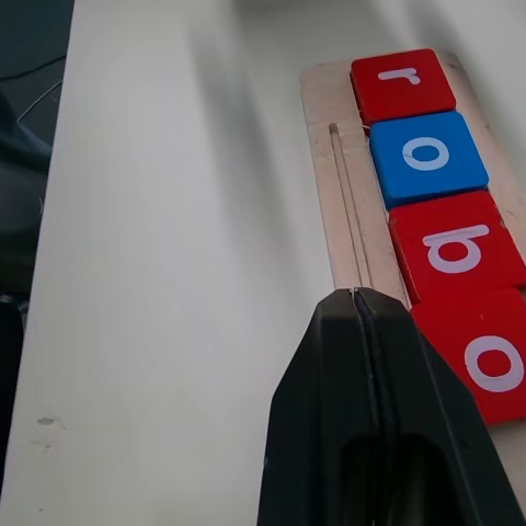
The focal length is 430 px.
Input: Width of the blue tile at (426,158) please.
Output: About 3.1 cm across.
